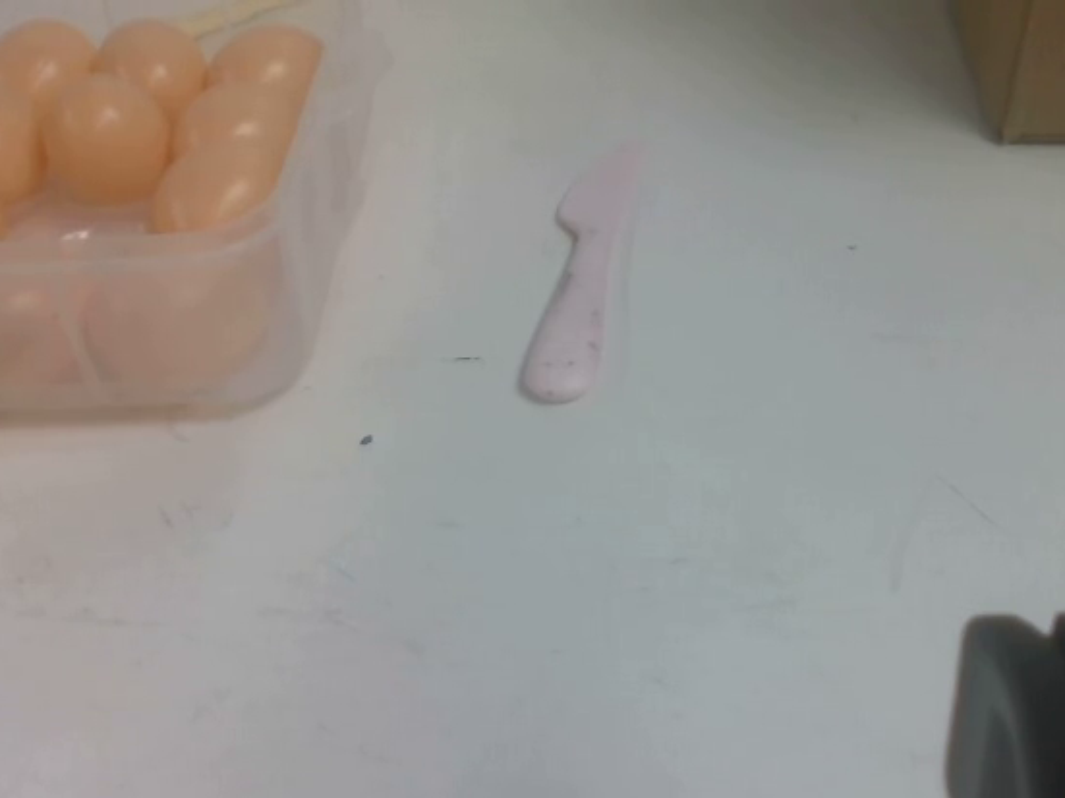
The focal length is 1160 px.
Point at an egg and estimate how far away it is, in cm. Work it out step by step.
Position in the image: (107, 130)
Edges: (106, 76), (106, 203)
Size in the image = 203 - 76 = 127 px
Physical size: about 4.4 cm
Distance = focal length * physical size / size in the image = 1160 * 4.4 / 127 = 40.2 cm
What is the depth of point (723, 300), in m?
0.39
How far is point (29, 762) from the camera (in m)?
0.26
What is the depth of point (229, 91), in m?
0.42
